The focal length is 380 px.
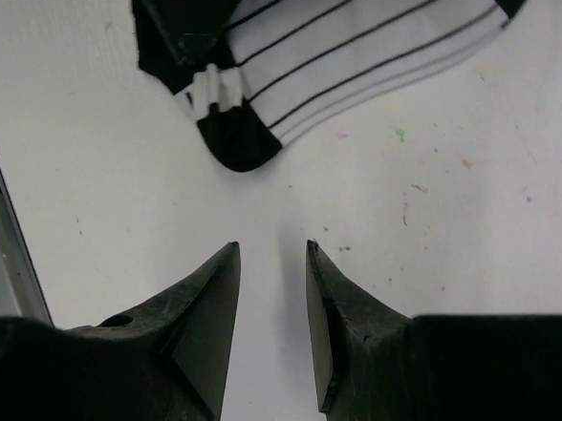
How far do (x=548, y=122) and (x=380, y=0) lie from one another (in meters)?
0.106

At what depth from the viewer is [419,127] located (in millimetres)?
190

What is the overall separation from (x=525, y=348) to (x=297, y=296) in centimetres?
19.1

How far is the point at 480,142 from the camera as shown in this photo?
192 millimetres

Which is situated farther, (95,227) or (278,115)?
(95,227)

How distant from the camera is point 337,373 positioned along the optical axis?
0.209ft

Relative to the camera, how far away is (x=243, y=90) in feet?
0.616

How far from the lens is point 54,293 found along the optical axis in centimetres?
22.3

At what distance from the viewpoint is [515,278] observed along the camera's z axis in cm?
21.3

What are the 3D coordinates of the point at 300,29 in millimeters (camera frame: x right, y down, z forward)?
(9, -88, 179)

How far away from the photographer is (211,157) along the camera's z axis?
0.198 metres

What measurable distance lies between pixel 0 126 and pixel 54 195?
4.4cm

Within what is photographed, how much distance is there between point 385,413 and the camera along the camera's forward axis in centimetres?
4.6

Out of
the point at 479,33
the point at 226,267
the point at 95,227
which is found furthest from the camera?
the point at 95,227

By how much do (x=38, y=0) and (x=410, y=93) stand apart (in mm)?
187

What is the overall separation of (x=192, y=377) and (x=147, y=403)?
0.020 metres

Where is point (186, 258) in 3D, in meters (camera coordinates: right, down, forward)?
(-0.053, 0.027, 0.214)

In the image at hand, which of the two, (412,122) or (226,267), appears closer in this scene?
(226,267)

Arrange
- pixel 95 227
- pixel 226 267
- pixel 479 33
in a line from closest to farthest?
1. pixel 226 267
2. pixel 479 33
3. pixel 95 227

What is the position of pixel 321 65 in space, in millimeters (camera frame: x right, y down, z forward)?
(20, -71, 183)

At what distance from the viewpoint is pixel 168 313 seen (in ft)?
0.267

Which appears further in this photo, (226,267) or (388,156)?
(388,156)
